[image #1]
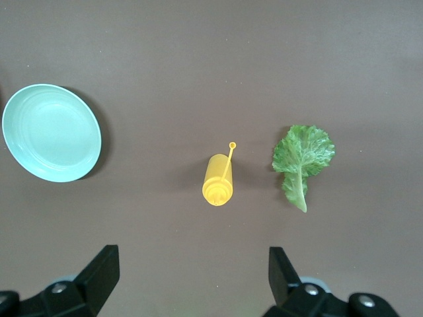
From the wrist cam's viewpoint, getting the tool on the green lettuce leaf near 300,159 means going up.
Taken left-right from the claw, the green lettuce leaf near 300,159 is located 18.7cm right.
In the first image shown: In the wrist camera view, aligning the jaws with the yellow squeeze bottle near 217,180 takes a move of 2.0cm right and 0.1cm up.
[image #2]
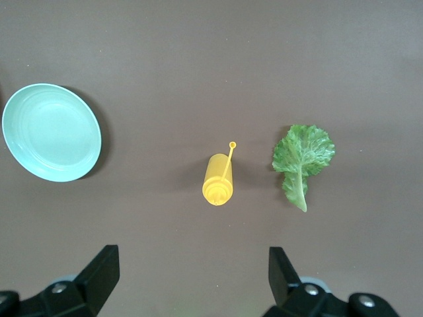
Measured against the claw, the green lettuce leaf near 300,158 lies right.
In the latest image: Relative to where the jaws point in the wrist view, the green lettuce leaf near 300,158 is 2.2cm up.
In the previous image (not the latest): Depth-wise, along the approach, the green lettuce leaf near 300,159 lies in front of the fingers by 34.1cm.
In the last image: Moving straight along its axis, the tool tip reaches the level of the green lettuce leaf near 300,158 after 34.1cm.
